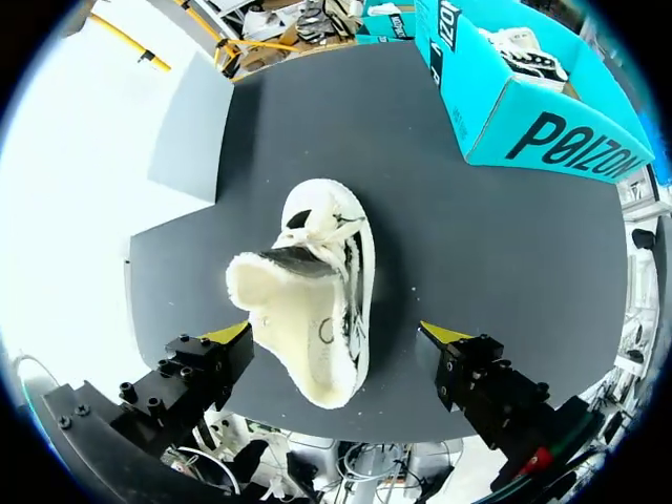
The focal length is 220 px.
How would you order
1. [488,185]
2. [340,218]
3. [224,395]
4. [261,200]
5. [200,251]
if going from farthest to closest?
[200,251], [261,200], [488,185], [340,218], [224,395]

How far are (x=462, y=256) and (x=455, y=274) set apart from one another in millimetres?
23

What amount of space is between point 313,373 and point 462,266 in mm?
211

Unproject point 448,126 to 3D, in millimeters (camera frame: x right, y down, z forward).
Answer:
(152, -167, 241)

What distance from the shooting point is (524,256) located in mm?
204

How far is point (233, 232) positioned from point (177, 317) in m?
0.226

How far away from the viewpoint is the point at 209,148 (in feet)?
1.010

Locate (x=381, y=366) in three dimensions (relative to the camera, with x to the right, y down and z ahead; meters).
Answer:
(0.054, 0.144, 0.241)

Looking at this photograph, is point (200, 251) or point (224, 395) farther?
point (200, 251)

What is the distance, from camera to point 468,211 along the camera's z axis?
229 mm

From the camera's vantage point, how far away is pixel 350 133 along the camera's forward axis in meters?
0.275

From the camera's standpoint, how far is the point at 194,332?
1.062 feet

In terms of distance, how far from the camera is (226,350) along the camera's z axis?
74 mm

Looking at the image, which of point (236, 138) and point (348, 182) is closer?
point (348, 182)

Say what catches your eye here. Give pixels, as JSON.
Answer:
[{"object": "white shoe", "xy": [316, 316]}]

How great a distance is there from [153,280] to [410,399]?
1.780 feet

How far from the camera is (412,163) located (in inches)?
9.89

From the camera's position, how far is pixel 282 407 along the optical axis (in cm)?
26.9
